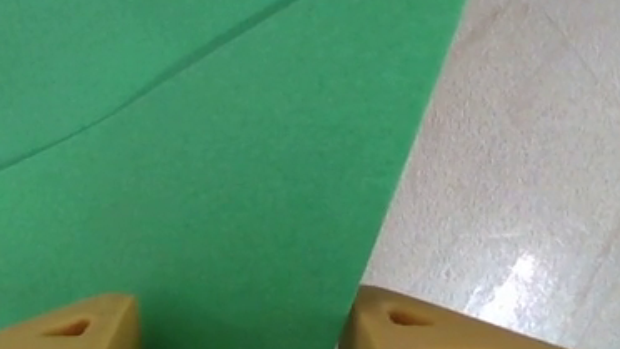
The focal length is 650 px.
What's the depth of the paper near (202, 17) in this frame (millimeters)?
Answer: 91
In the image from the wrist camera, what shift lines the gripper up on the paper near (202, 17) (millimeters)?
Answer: left by 5, then up by 40
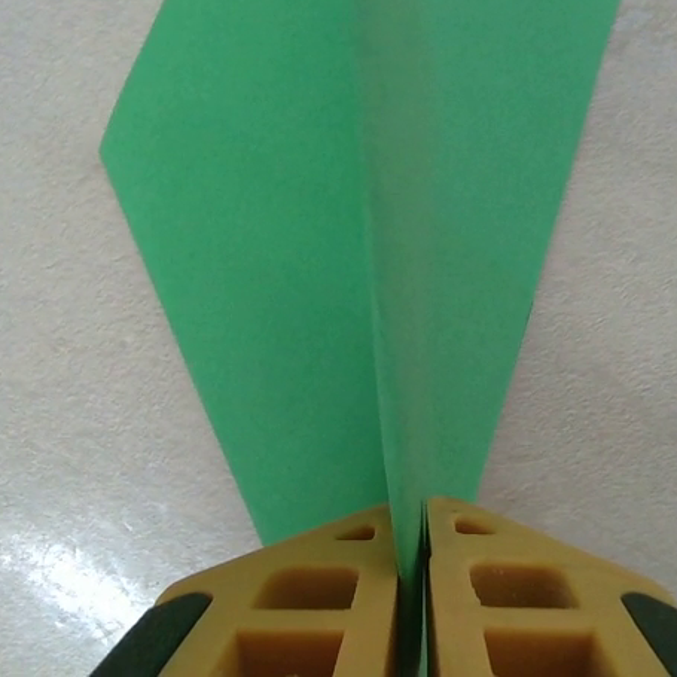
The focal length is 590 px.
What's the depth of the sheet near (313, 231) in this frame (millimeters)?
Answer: 121
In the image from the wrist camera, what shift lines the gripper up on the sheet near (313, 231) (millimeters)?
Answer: left by 22, then up by 34
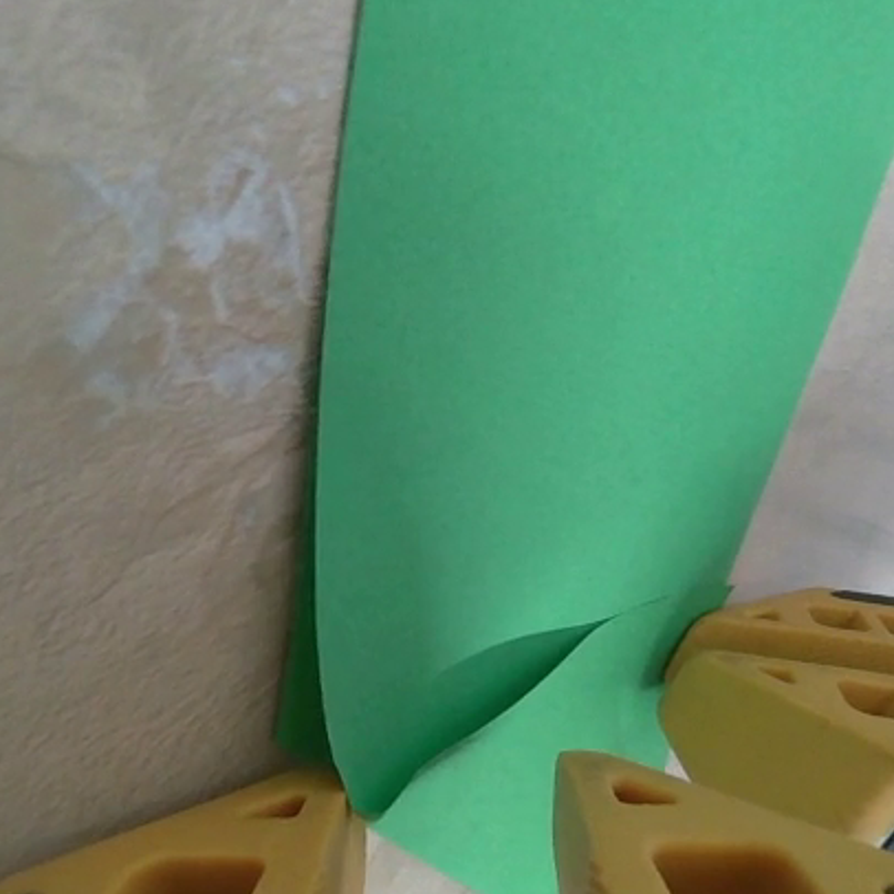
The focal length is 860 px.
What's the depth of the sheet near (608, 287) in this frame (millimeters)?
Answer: 98
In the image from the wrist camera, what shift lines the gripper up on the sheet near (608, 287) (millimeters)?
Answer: right by 18, then up by 49
